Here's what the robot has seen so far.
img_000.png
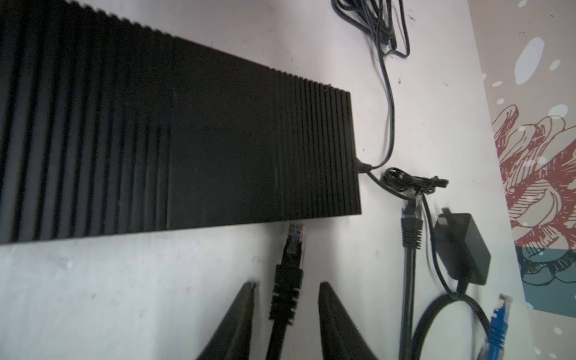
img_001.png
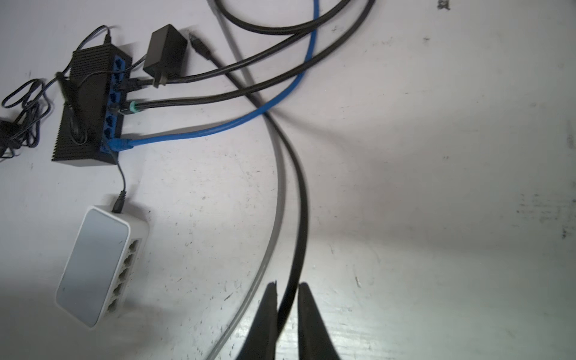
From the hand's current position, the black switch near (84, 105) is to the left.
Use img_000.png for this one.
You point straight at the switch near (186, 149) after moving 3 centimeters left and 6 centimeters up.
